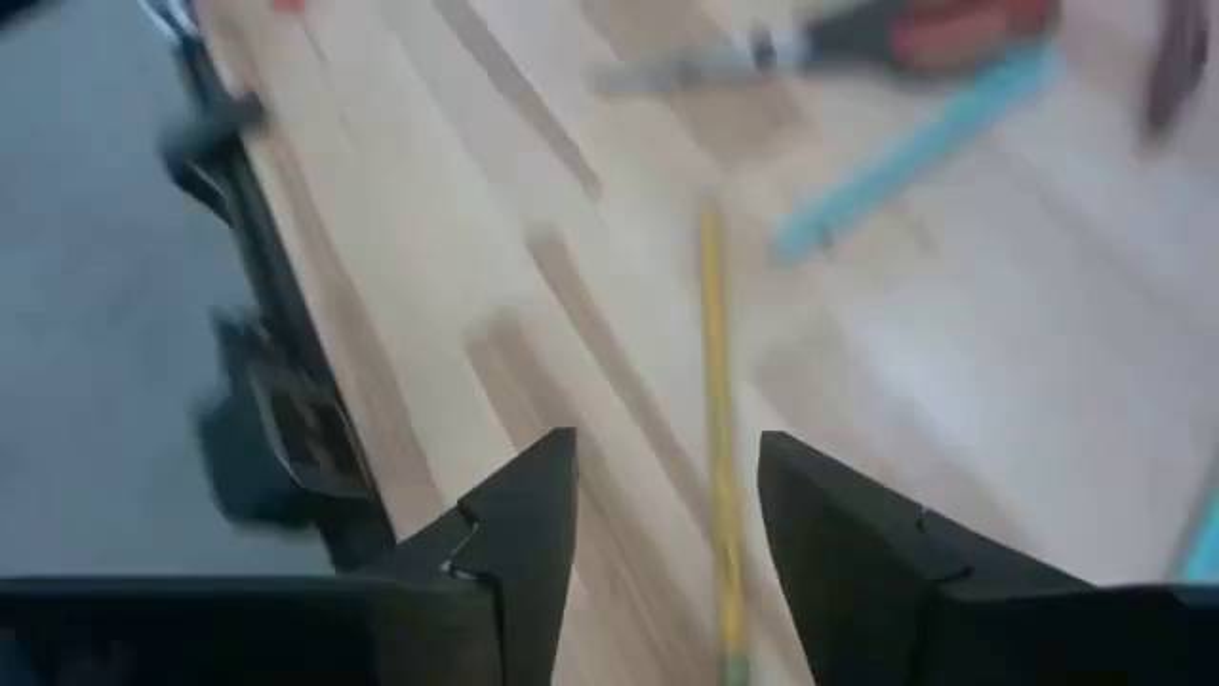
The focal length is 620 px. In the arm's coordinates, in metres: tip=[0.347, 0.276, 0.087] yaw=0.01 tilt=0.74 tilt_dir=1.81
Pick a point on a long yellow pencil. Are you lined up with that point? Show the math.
Long yellow pencil: at (726, 483)
Going straight down, the gripper lands at: (707, 515)
Offset right in the image ~ 0.007 m
Offset up in the image ~ 0.011 m
Image right, in the arm's axes = (cos(yaw), sin(yaw)) = (cos(0.01), sin(0.01)) = (1.000, 0.010)
Image up, in the arm's axes = (-sin(yaw), cos(yaw)) = (-0.010, 1.000)
Move = offset right * image right + offset up * image up = 0.007 * (1.000, 0.010) + 0.011 * (-0.010, 1.000) = (0.007, 0.011) m
New position = tip + move = (0.347, 0.276) + (0.007, 0.011) = (0.354, 0.287) m
Length of the move = sqrt(0.007**2 + 0.011**2) = 0.013 m
Lined up (within 0.02 m)? 0.013 < 0.02, so yes
